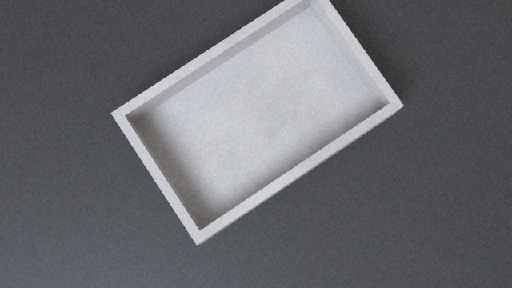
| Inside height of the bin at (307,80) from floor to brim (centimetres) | 1.9cm |
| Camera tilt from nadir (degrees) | 7 degrees |
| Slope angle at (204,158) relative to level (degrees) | 0 degrees |
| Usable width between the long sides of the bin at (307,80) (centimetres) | 6.3cm |
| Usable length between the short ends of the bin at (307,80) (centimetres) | 10.5cm |
